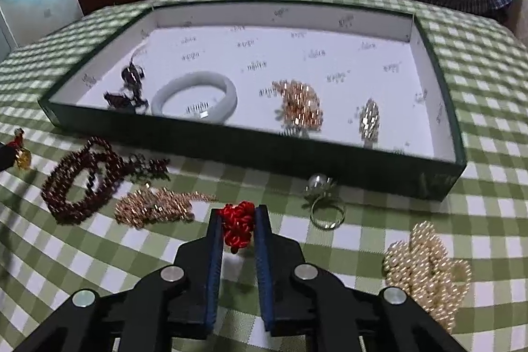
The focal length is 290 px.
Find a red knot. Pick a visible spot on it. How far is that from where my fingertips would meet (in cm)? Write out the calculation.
Where the fingertips would meet: pixel (238, 226), depth ≈ 12.9 cm
Red knot: pixel (237, 221), depth ≈ 12.0 cm
Ahead = object depth - fingertip depth = 12.0 - 12.9 = -0.9 cm
Right of the fingertips ≈ -0.1 cm
Down from the fingertips ≈ -0.5 cm
Distance = sqrt(ahead^2 + right^2 + down^2) = sqrt((-0.9)^2 + (-0.1)^2 + (-0.5)^2) = 1.0 cm
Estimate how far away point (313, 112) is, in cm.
19.2
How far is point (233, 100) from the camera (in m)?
0.217
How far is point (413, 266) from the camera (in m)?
0.112
